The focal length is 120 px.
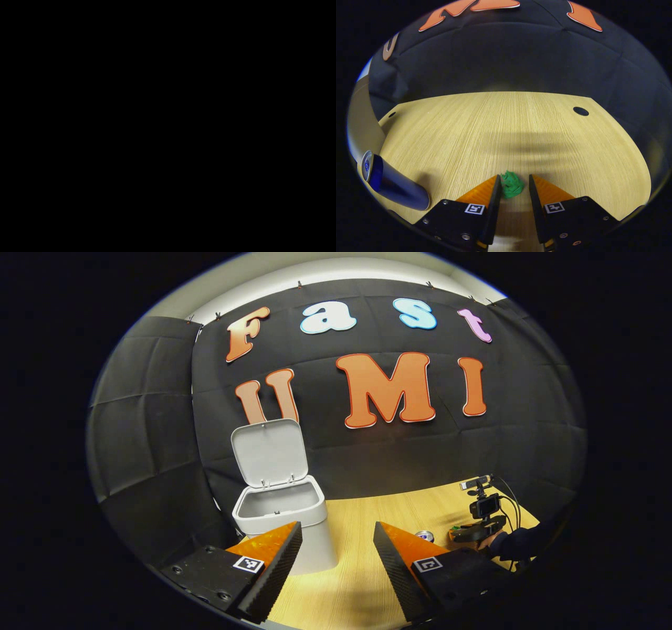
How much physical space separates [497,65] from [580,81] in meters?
0.322

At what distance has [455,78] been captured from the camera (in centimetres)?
35.9

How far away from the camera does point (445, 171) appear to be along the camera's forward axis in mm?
153

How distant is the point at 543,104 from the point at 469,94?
0.273 m

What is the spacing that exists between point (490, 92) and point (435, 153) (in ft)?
1.020

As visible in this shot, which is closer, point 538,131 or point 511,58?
point 538,131

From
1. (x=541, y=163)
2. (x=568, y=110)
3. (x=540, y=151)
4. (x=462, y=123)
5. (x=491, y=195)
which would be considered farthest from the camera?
(x=568, y=110)

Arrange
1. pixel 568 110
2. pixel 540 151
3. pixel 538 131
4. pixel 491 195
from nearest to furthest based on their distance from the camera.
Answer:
1. pixel 491 195
2. pixel 540 151
3. pixel 538 131
4. pixel 568 110

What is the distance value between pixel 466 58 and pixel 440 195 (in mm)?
416

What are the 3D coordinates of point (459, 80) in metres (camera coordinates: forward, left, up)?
(0.367, 0.169, 0.193)

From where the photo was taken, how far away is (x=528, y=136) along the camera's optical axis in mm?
214

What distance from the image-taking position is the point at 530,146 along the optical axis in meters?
0.193

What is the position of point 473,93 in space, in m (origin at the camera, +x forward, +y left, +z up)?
(0.408, 0.122, 0.144)

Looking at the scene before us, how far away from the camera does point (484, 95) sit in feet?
1.270

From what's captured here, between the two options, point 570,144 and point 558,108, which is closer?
point 570,144

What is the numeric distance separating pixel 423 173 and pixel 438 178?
3.7 cm

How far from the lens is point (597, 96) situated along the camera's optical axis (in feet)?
1.187

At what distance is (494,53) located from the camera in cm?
28.8

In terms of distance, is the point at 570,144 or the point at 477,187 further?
the point at 570,144

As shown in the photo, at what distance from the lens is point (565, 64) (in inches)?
11.48

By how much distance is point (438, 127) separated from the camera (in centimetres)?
25.0

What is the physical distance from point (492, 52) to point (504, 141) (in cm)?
31.2

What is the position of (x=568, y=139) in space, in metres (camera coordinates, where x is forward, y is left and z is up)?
(0.199, -0.130, -0.030)
